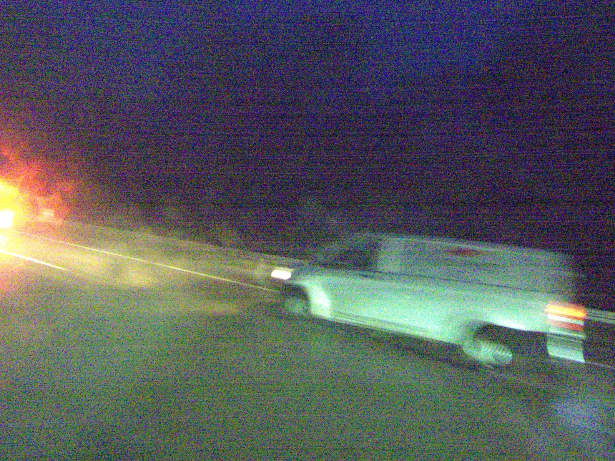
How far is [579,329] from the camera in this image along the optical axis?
4.87m

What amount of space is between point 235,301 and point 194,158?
39305mm

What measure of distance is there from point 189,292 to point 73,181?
4905 cm

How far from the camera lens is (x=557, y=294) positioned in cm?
508

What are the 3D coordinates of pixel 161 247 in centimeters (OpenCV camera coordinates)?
(-763, 89, 1986)

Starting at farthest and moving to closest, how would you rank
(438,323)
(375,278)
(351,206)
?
(351,206)
(375,278)
(438,323)

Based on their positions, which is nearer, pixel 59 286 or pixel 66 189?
pixel 59 286

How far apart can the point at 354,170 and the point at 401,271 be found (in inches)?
709

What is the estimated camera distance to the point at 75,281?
8.26 meters

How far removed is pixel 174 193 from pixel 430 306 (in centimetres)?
4157

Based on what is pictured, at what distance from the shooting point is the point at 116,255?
1497cm

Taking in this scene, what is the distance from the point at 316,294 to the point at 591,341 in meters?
3.96

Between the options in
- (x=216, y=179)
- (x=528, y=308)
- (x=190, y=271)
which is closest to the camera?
(x=528, y=308)

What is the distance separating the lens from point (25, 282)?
24.6 feet

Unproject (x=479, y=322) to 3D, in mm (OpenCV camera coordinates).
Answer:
(2492, 1285, 5447)

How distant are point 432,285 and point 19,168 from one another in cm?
5328

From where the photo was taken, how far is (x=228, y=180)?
3855cm

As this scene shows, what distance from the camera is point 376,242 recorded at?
21.3ft

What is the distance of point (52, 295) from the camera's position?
6653 mm

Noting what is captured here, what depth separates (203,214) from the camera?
36353 millimetres

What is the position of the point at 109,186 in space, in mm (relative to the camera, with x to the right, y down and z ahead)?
(-19031, -4017, 36664)

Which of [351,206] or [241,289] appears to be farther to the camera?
[351,206]

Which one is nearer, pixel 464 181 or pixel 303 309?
pixel 303 309
